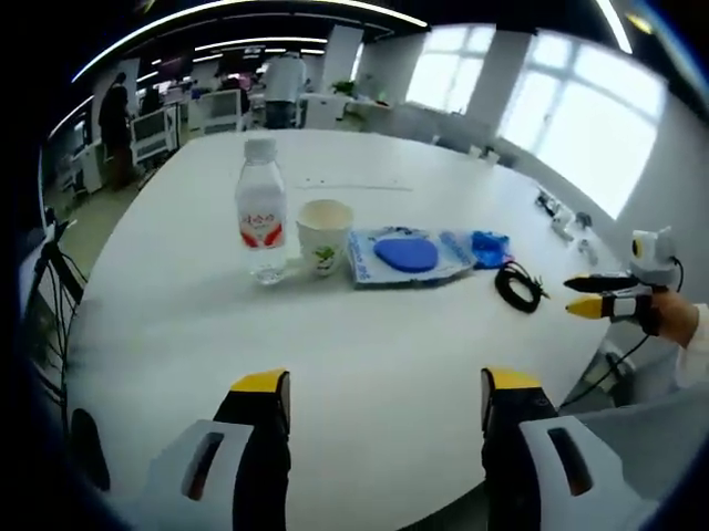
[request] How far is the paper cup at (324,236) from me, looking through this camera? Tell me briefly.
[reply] I'd estimate 9.9 in.
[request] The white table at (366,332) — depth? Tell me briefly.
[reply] Its depth is about 10.3 in.
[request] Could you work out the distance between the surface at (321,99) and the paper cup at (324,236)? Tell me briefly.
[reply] Best guess: 119.4 in.
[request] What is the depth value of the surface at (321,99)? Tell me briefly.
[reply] That's 90.5 in.
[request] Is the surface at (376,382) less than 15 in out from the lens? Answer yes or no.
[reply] yes
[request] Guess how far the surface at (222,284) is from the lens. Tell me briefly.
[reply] Looks like 10.0 in.
